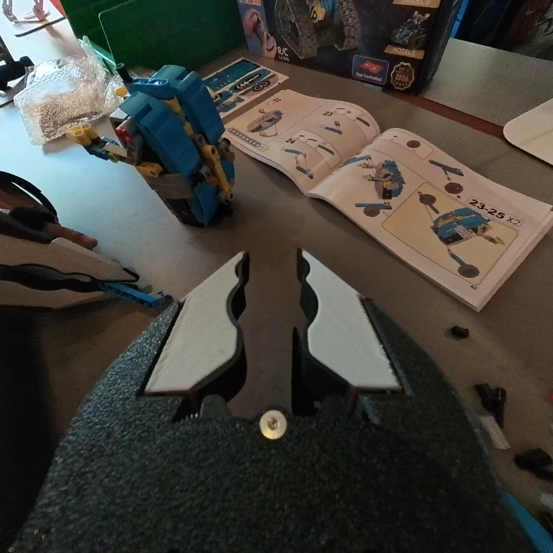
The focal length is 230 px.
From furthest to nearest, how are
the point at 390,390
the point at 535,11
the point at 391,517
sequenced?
the point at 535,11, the point at 390,390, the point at 391,517

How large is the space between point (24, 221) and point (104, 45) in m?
0.515

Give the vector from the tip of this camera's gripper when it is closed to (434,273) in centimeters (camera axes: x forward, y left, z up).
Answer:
(4.0, -13.2, -1.3)

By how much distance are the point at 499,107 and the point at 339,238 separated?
26.9cm

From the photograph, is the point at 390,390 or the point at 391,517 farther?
the point at 390,390

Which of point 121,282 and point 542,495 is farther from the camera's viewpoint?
point 121,282

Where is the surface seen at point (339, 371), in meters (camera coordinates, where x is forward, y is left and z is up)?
(0.067, -0.018, -0.027)

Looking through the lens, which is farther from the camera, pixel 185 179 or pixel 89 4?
pixel 89 4

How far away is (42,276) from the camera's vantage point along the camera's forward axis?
201mm

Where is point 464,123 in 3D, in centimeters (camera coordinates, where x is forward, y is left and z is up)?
(27.4, -22.2, 18.1)

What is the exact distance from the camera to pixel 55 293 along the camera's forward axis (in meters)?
0.194

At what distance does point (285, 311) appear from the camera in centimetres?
19.7

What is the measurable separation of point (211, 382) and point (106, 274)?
0.190 m

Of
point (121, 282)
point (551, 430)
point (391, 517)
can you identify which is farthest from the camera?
point (121, 282)

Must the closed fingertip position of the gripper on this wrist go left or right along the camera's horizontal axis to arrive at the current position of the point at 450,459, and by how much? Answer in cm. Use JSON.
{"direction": "right", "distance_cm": 3.8}

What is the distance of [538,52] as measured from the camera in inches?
58.53

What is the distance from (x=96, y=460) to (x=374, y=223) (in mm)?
229

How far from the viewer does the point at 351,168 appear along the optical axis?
0.802 feet

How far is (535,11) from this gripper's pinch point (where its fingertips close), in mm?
2554

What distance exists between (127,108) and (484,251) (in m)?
0.289

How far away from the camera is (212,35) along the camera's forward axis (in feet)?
1.341

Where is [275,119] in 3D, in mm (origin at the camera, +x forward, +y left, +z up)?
(313, 1, 211)

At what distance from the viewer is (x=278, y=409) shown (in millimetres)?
163

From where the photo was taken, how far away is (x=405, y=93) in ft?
1.028

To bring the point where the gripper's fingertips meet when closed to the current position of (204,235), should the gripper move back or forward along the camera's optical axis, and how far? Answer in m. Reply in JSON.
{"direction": "forward", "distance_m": 0.094}

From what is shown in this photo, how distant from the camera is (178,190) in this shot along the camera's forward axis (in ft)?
0.652
